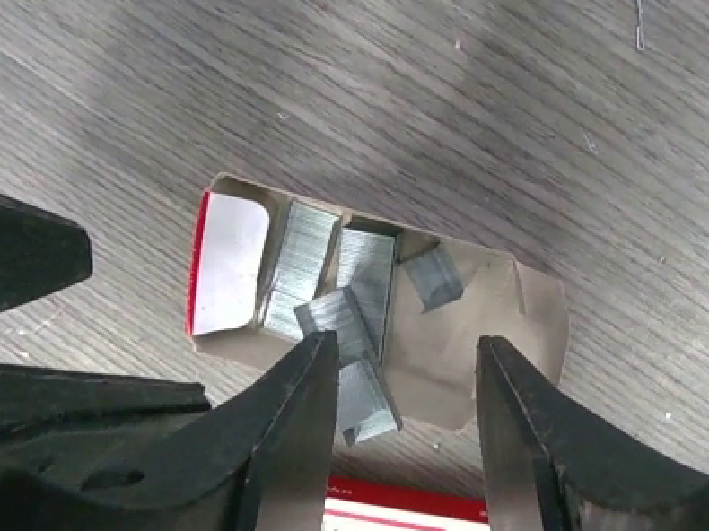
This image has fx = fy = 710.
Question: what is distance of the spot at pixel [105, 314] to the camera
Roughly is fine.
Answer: roughly 19 centimeters

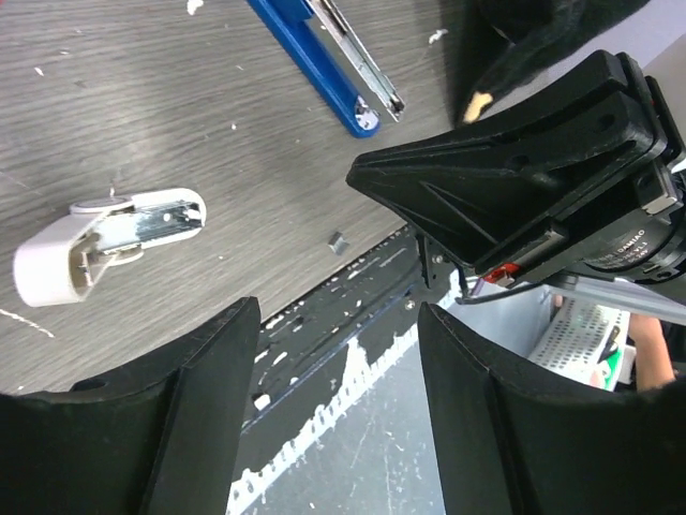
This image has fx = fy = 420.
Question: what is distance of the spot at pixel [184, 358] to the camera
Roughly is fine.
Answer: roughly 9 centimeters

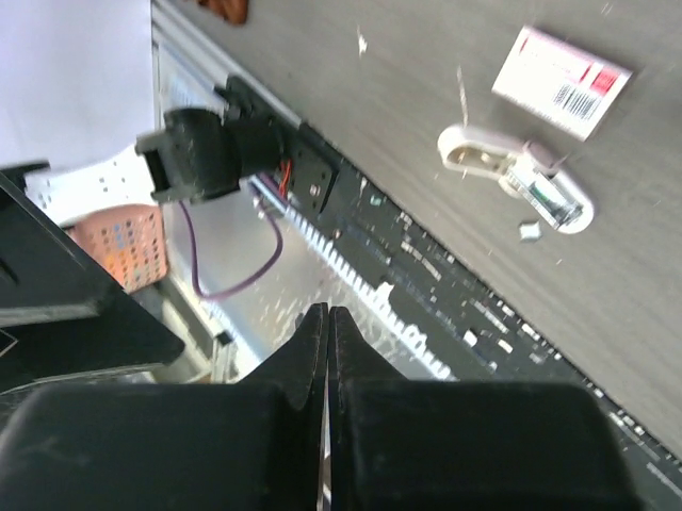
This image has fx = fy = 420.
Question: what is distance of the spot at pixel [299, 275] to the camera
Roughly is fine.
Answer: roughly 55 centimeters

